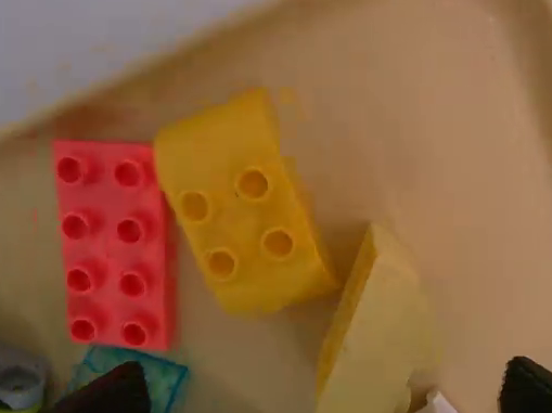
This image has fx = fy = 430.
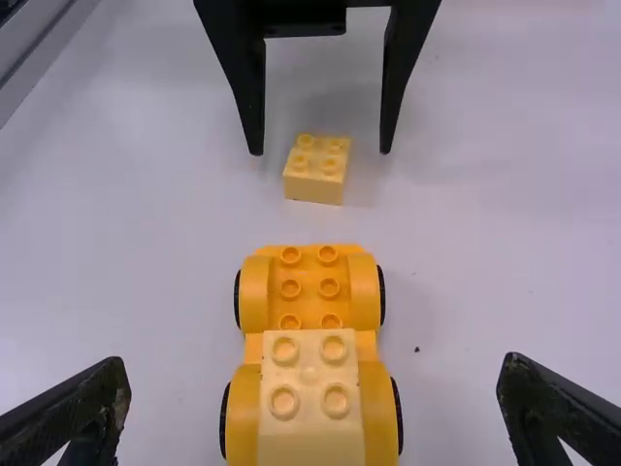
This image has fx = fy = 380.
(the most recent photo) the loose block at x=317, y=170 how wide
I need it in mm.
My estimate is 32mm.
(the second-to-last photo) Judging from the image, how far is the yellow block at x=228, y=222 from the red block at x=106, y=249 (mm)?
The distance is about 41mm.
